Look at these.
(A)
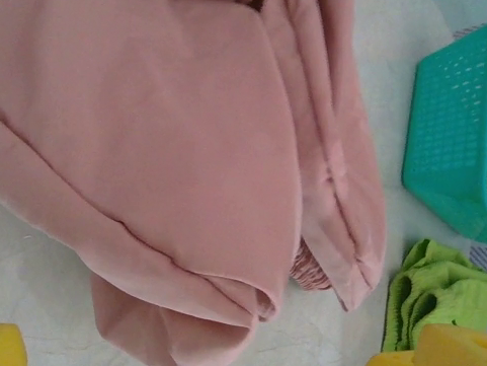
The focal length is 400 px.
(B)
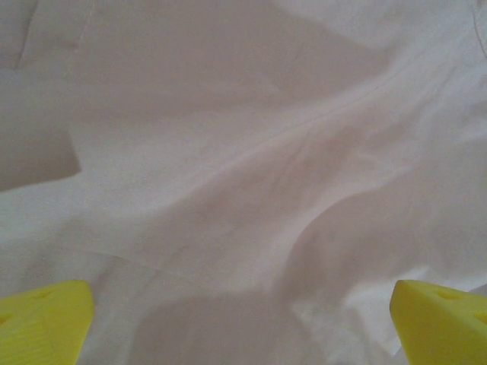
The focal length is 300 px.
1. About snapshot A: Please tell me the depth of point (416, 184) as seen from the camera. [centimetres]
52.3 cm.
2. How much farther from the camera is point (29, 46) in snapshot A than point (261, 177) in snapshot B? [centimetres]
3.3 cm.
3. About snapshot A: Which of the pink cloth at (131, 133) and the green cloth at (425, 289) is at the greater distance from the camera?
The green cloth.
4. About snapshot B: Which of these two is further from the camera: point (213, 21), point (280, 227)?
Point (280, 227).
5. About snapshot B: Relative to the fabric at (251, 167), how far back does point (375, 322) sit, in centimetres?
5.2 cm.
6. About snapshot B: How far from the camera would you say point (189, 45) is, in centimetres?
14.6 cm.
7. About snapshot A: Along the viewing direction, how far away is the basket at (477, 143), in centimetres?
45.8 cm.
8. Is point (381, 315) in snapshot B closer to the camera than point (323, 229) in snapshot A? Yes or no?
Yes.
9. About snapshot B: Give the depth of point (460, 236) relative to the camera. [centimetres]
24.6 cm.
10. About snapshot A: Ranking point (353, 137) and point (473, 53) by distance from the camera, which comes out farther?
Point (473, 53).
